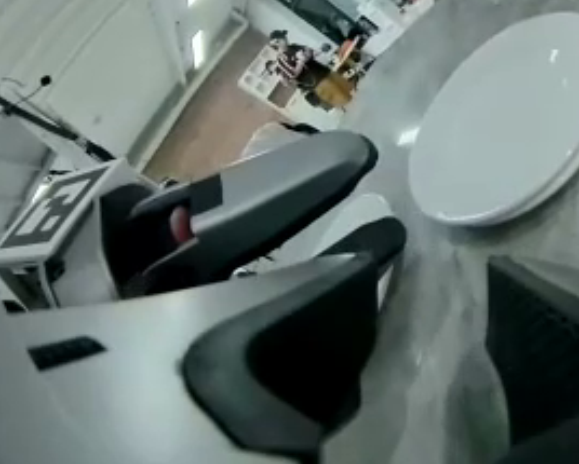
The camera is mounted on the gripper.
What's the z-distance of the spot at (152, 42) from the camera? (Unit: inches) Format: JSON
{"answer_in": 148.9}
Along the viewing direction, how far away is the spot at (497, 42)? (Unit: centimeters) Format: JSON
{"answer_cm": 17.3}
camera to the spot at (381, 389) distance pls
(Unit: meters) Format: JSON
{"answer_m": 0.196}
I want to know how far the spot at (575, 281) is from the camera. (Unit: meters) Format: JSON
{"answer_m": 0.063}
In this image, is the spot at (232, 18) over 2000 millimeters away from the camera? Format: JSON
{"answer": true}
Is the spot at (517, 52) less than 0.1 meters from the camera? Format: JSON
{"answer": false}
